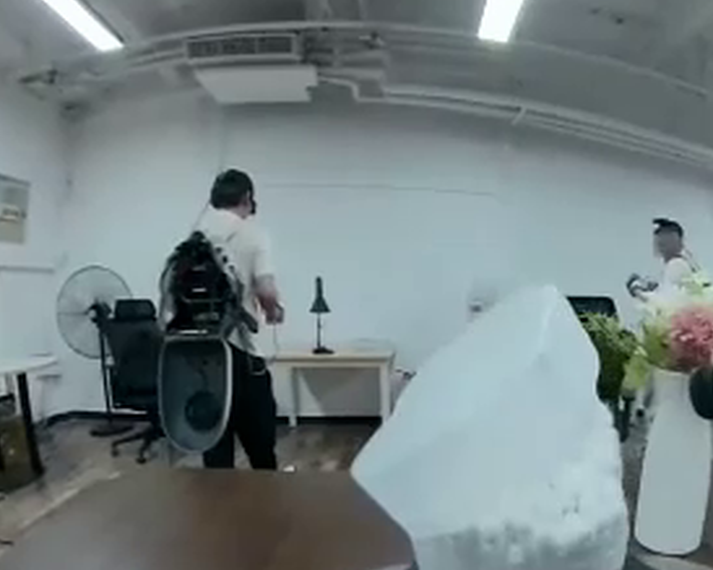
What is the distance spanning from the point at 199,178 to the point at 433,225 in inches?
81.76

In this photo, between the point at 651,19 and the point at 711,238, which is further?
the point at 711,238

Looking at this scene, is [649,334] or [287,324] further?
[287,324]

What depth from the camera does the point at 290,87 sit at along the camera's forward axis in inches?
128.00

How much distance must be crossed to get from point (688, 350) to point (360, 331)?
307.1 centimetres

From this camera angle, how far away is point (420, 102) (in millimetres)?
3087

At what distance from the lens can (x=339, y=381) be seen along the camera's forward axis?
3.37 metres

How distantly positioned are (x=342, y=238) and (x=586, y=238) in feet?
7.03

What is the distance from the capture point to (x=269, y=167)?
3596mm

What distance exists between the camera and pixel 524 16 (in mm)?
2879

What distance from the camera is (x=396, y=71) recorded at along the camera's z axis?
3.32 metres

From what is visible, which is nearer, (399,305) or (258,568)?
(258,568)

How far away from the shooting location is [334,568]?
0.40 meters

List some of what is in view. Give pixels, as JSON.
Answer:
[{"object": "cotton swab container", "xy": [519, 568]}]

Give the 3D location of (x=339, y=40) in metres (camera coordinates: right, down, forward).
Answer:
(-0.236, -1.882, 3.054)

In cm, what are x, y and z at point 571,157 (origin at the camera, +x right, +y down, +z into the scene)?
(185.8, -126.8, 326.1)

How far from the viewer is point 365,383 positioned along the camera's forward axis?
10.926 feet

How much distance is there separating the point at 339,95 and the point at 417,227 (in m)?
1.40
